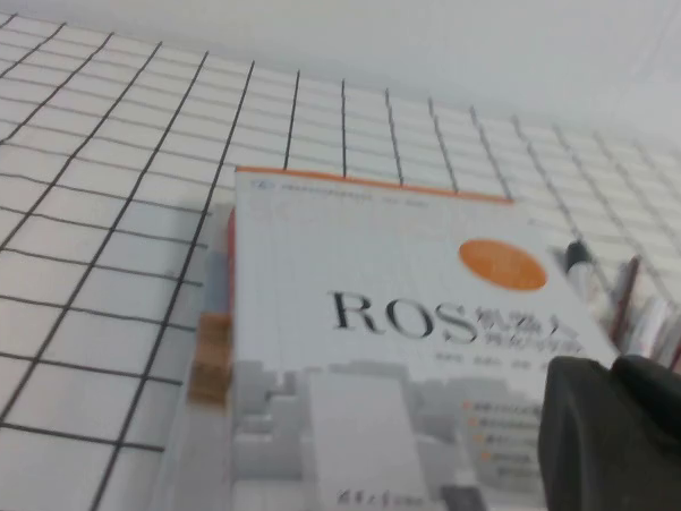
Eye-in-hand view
Between point (393, 146) and point (177, 416), which is nearer the lens?
Answer:
Point (177, 416).
Distance of point (30, 75) relative to point (654, 232) (metres)?
Answer:
0.539 m.
I need to know which is nearer the camera, point (476, 1) or point (654, 232).
Answer:
Point (654, 232).
Who's farther from the camera here, point (98, 371) or point (51, 75)?
Answer:
Point (51, 75).
Quick one: depth of point (30, 75) (metres)?
Answer:
0.586 m.
How far apart, point to point, are point (177, 416) and point (51, 75) (metres)?
Answer:
0.418 m.
dist point (476, 1) to point (393, 146) (metres)?
Answer:
0.182 m.
